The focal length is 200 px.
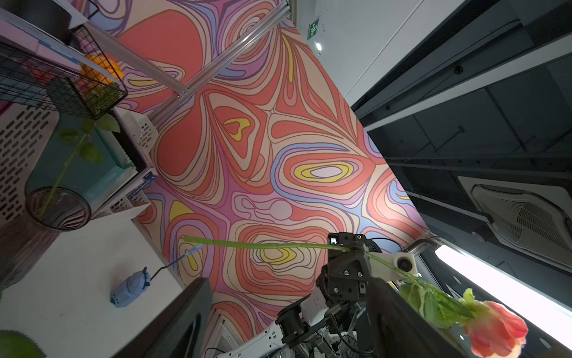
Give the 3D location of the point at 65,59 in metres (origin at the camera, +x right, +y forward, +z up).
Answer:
(-0.320, 0.288, 0.157)

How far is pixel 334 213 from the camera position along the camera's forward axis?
808 millimetres

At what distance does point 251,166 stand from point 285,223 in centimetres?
25.8

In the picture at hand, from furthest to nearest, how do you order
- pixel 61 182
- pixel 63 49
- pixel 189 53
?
1. pixel 189 53
2. pixel 61 182
3. pixel 63 49

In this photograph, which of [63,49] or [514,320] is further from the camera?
[63,49]

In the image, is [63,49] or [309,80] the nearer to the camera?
[63,49]

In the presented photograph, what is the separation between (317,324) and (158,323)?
62.3 centimetres

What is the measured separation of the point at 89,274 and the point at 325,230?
75.2cm

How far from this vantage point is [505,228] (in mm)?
1951

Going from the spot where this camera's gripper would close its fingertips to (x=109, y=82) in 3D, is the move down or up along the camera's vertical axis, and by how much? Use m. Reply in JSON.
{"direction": "up", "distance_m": 0.222}

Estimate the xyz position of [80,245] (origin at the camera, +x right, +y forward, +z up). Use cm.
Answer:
(-59.5, 57.4, -18.7)

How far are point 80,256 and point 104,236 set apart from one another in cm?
8.8

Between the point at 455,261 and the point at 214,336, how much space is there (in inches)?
34.86

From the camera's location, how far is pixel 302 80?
779mm

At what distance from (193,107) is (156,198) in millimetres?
387

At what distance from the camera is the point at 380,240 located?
81.3cm

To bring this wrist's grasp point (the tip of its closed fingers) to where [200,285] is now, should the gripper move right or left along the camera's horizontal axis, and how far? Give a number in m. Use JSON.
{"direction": "left", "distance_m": 0.038}

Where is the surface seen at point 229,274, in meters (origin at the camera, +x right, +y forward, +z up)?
(-0.242, 0.849, -0.393)

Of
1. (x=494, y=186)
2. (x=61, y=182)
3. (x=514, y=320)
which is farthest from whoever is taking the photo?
(x=494, y=186)

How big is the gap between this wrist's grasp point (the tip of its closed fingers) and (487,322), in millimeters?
315

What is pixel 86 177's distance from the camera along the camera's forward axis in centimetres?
44.4

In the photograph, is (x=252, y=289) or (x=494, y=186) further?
(x=494, y=186)

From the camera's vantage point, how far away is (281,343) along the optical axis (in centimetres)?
56.8

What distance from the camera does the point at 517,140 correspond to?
2.129m

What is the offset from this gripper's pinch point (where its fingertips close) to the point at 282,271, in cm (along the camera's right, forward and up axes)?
(-1.8, 74.2, -32.5)

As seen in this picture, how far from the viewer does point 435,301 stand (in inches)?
10.84

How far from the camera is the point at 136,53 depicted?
1.715 ft
